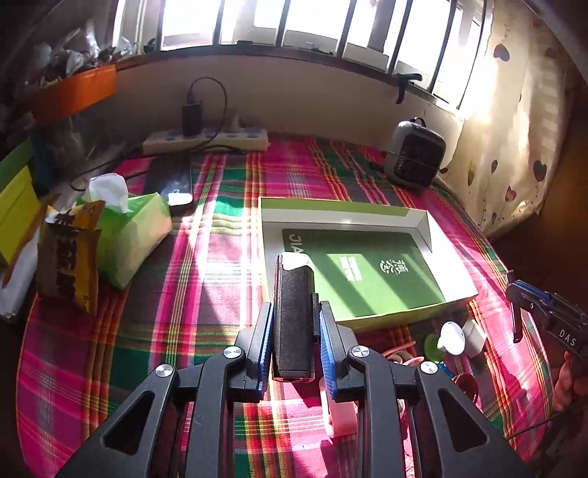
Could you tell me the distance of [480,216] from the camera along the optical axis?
1.581ft

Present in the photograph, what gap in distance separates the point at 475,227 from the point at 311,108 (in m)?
0.47

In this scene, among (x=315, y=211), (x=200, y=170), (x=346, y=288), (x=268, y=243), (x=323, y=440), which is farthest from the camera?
(x=200, y=170)

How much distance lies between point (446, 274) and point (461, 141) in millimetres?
495

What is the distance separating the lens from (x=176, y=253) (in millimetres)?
212

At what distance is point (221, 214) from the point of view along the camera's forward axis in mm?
258

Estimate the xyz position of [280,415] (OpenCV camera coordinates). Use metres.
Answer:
(-0.009, 0.119, 0.131)

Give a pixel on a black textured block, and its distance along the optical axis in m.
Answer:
(294,316), 0.105 m

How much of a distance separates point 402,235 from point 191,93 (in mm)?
453

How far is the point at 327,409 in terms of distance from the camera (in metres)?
0.13

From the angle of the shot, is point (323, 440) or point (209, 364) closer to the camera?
point (209, 364)

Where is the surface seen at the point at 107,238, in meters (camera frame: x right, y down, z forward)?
(-0.171, -0.010, 0.156)

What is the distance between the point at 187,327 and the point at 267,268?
94 millimetres

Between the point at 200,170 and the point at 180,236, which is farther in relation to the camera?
the point at 200,170

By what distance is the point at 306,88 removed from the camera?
42.0cm

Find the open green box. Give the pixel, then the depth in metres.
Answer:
(368,217), 0.280 metres

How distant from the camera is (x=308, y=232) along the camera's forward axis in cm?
26.2

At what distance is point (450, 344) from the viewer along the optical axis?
154 millimetres

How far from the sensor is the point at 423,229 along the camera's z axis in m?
0.30
